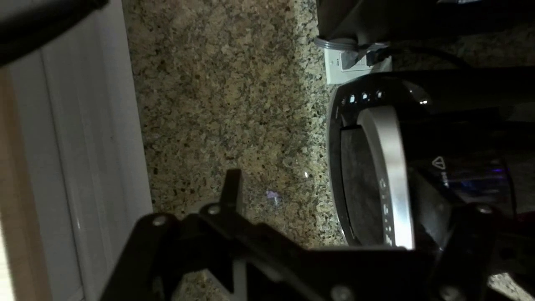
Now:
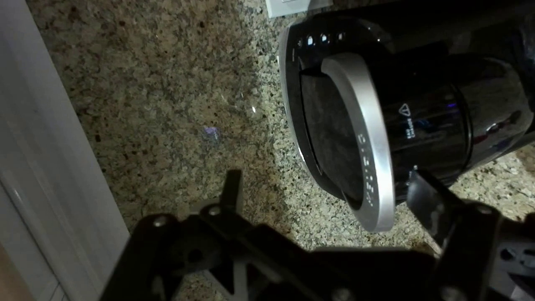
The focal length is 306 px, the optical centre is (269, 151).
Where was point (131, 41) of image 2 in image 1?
[201, 92]
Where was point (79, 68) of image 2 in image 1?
[155, 109]
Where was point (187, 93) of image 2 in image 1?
[240, 143]
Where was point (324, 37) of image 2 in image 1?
[365, 96]
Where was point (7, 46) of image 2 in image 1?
[106, 85]
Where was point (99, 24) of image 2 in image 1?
[179, 75]
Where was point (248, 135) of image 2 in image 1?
[291, 192]
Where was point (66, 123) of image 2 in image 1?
[133, 153]
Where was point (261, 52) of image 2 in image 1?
[315, 114]
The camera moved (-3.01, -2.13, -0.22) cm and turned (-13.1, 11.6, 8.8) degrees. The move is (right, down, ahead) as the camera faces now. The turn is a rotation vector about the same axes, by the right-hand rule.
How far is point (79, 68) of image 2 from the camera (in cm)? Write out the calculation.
In image 1: (155, 109)
Lens distortion: small
Corrected for the turn = (155, 109) rotated by (13.1, -11.6, -8.8) degrees = (56, 52)
Disparity in x = 56 - 79 = -23 px
Pixels from centre = 56 - 269 = -213 px
Depth = (focal length * move right - pixels from centre * move ahead) / disparity = (306 * (-3.01) - (-213) * (-0.22)) / (-23) = (-921.06 - 46.86) / (-23) = -967.92 / (-23) = 42.1 cm
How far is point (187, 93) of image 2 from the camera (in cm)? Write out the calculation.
In image 1: (240, 143)
Lens distortion: small
Corrected for the turn = (240, 143) rotated by (13.1, -11.6, -8.8) degrees = (167, 79)
Disparity in x = 167 - 187 = -20 px
Pixels from centre = 167 - 269 = -102 px
Depth = (focal length * move right - pixels from centre * move ahead) / disparity = (306 * (-3.01) - (-102) * (-0.22)) / (-20) = (-921.06 - 22.44) / (-20) = -943.5 / (-20) = 47.2 cm
